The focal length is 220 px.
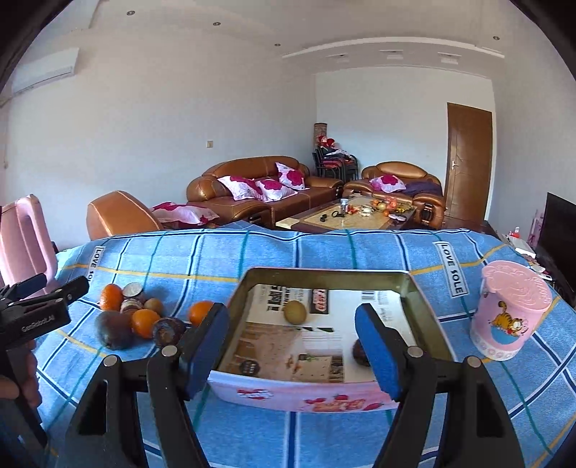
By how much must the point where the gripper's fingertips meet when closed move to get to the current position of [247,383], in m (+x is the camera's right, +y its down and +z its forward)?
(-0.030, 0.056, -0.001)

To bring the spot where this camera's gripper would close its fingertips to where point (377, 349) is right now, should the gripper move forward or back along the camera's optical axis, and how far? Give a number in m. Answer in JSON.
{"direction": "back", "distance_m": 0.050}

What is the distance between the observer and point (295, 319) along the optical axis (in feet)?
0.746

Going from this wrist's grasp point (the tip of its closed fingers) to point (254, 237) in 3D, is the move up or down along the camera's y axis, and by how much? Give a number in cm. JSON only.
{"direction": "up", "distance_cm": 5.2}

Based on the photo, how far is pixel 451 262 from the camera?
271 mm

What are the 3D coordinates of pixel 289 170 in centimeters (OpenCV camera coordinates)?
(-1.7, -110.0, 301.4)

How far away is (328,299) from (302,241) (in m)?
0.096

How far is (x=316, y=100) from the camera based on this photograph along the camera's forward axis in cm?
383.0

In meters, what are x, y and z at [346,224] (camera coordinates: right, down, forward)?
(0.386, -0.165, 1.496)

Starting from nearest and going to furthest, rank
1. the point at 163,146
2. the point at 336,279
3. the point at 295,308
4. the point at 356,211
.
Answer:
the point at 295,308 < the point at 336,279 < the point at 356,211 < the point at 163,146

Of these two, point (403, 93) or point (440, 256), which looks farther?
point (403, 93)

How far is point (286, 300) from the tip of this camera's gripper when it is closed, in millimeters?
142

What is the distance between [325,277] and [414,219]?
2.952 m

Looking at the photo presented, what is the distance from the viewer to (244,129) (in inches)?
108.32

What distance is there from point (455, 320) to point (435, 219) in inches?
115.81

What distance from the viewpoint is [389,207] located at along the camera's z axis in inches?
68.17

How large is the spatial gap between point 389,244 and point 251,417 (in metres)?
0.281

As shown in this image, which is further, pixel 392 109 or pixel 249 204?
pixel 392 109

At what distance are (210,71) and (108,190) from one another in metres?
1.905

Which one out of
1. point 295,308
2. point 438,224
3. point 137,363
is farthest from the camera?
point 438,224

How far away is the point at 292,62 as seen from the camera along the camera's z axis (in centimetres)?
301.3

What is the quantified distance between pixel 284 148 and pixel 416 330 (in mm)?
3726

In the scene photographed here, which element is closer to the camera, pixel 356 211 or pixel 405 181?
pixel 356 211

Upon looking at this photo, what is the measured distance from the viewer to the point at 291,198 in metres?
2.510

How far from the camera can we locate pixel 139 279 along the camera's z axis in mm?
294

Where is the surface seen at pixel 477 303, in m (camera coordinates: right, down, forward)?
(0.268, 0.080, 0.225)

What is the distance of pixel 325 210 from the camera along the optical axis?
5.941ft
